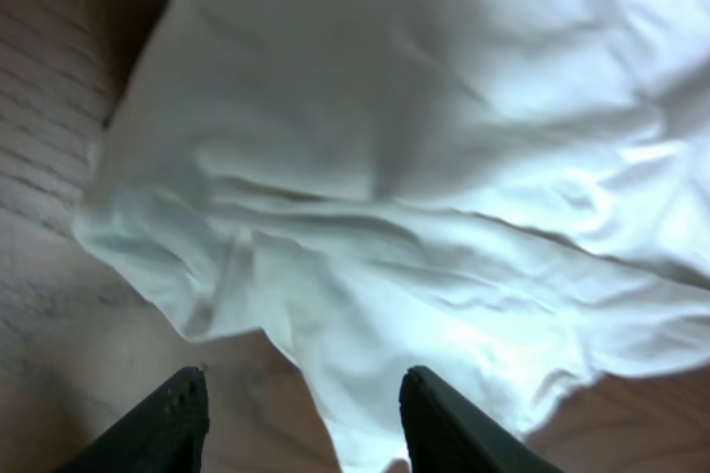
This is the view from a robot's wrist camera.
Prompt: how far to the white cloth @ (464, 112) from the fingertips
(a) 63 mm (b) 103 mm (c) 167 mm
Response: b

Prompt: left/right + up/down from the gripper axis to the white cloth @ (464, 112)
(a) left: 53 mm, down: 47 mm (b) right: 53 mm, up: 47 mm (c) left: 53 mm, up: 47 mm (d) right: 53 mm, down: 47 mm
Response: b

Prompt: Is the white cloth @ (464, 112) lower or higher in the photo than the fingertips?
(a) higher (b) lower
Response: a

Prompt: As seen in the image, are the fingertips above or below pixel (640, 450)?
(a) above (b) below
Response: a

